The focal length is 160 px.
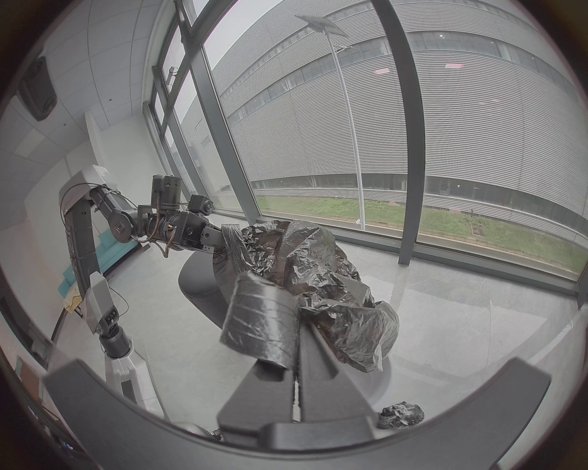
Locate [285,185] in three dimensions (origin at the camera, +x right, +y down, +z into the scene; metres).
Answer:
(-0.055, -0.354, 1.092)

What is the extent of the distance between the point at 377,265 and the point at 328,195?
1.624ft

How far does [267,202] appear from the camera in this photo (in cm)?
132.8

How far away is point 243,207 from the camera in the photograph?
4.688 feet

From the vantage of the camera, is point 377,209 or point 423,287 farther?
point 377,209

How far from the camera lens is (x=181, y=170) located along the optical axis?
2259mm

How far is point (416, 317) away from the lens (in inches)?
19.35

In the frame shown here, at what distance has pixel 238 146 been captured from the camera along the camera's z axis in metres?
1.140

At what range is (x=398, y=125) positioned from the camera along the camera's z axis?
0.499 meters

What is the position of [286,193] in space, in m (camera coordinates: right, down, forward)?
(-0.052, -0.304, 1.141)

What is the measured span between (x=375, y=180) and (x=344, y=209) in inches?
10.67

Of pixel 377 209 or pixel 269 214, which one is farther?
pixel 269 214

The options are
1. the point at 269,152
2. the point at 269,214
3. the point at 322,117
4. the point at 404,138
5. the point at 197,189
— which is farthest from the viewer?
the point at 197,189

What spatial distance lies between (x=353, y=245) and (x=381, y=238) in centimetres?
17.8

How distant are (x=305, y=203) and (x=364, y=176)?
45.9 centimetres

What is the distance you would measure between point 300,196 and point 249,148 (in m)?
0.539

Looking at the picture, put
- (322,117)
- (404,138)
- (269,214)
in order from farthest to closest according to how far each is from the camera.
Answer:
(269,214) → (322,117) → (404,138)

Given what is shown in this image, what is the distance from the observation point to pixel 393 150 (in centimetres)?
57.4

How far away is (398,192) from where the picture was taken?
2.206ft

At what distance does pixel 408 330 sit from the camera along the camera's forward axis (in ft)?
1.522

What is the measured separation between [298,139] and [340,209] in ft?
1.590

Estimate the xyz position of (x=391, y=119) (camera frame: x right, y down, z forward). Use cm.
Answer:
(40.5, -47.8, 49.9)

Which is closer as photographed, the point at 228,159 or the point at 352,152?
the point at 352,152
